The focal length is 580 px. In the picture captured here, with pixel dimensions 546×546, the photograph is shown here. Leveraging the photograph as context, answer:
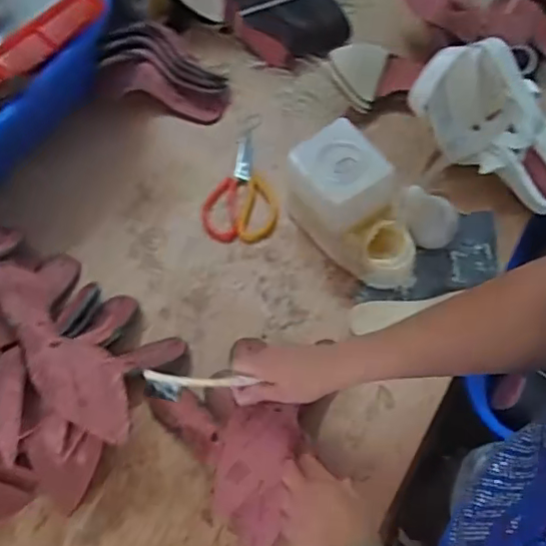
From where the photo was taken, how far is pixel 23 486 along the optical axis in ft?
2.300

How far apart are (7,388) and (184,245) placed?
325 mm

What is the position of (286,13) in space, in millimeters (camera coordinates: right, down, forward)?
(23, -406, 977)

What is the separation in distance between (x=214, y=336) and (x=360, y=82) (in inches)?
17.69

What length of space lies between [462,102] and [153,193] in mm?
475

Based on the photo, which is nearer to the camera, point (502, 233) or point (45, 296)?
point (45, 296)

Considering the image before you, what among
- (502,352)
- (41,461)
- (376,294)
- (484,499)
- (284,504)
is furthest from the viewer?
(376,294)

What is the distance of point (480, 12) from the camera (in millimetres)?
887

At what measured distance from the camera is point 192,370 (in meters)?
0.777

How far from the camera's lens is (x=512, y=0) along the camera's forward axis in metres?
0.911

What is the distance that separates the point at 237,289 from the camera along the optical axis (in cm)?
82.1

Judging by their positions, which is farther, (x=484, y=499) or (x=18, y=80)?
(x=18, y=80)

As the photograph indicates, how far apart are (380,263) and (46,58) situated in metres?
0.519

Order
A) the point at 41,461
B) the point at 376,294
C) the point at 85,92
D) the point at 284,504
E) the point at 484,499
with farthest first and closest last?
1. the point at 85,92
2. the point at 376,294
3. the point at 41,461
4. the point at 284,504
5. the point at 484,499

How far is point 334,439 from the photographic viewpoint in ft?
2.304

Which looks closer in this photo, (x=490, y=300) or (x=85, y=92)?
(x=490, y=300)

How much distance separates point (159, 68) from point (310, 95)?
9.50 inches

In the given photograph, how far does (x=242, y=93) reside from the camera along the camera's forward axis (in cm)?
99.2

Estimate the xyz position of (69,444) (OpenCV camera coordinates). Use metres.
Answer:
(-0.224, 0.190, 0.630)

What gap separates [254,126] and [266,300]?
30.8 cm

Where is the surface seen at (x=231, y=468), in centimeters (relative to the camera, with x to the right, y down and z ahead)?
(-4.6, 21.9, 62.6)

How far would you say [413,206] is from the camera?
796 millimetres

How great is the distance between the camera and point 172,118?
977 mm
